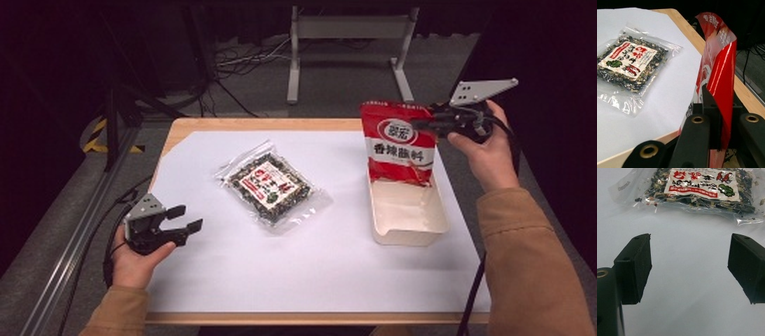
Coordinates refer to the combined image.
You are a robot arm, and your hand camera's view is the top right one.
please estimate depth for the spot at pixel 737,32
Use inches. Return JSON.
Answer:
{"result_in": 61.0}
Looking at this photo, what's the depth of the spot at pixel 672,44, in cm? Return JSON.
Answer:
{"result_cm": 49.0}
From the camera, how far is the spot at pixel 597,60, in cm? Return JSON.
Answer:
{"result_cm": 40.2}
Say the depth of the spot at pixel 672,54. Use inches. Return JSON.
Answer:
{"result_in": 18.4}
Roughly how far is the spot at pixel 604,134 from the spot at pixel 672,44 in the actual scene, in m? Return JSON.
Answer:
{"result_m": 0.307}
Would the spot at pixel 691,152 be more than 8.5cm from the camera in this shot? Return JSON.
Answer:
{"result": false}
